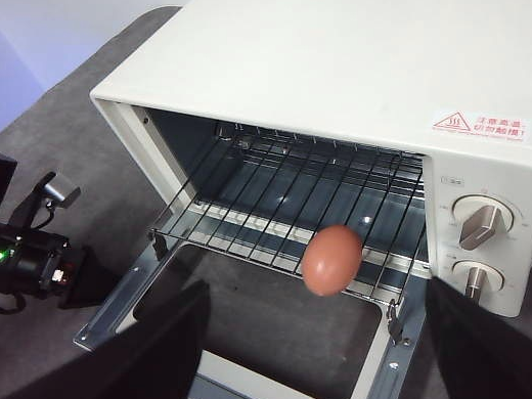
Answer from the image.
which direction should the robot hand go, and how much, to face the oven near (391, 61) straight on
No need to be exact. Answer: 53 millimeters to the right, then 33 millimeters up.
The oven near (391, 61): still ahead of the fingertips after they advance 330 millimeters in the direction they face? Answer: No.
